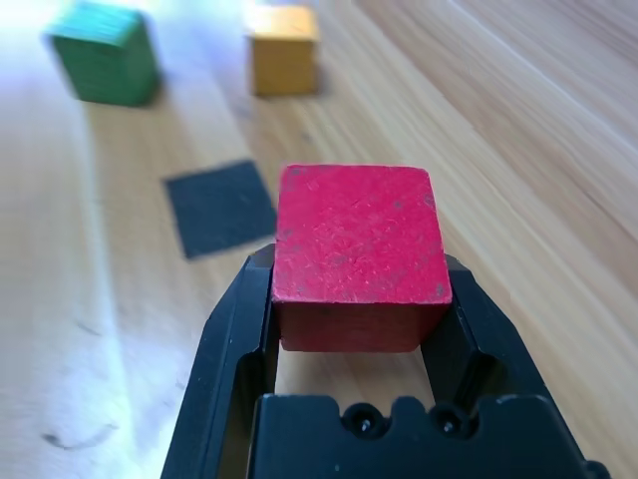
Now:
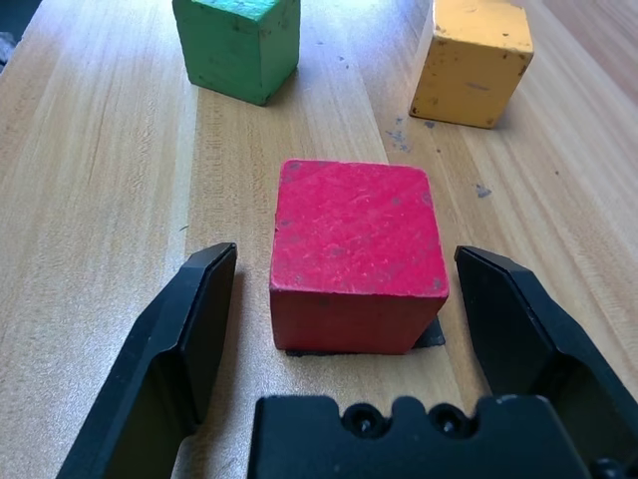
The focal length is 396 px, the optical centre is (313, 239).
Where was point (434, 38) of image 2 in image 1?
[250, 38]
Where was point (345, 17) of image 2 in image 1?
[193, 27]
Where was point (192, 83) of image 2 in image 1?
[76, 99]
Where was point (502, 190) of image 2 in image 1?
[322, 134]
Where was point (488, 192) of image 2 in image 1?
[312, 137]
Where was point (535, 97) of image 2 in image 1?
[343, 67]
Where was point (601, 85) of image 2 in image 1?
[388, 51]
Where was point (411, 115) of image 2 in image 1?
[252, 94]
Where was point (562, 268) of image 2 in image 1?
hidden
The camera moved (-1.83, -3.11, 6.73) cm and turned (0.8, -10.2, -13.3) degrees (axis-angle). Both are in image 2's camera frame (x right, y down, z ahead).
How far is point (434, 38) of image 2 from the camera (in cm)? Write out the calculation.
Same point in image 1: (250, 38)
Lens distortion: small
With the camera's turn undone = (250, 38) rotated by (-0.8, 10.2, 13.3) degrees = (367, 44)
Parallax in x = 367 - 434 = -67 px
Pixels from centre = 367 - 313 = 54 px
Depth = (focal length · move right - pixels from centre · move ahead) / parallax = (396 · (-1.83) - 54 · 6.73) / (-67) = (-724.68 - 363.42) / (-67) = -1088.1 / (-67) = 16.2 cm
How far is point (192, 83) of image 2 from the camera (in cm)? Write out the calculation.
Same point in image 1: (76, 99)
Lens distortion: small
With the camera's turn undone = (76, 99) rotated by (-0.8, 10.2, 13.3) degrees = (197, 77)
Parallax in y = 77 - 83 = -6 px, too small to triangulate
Depth by eye ≈ 18.8 cm
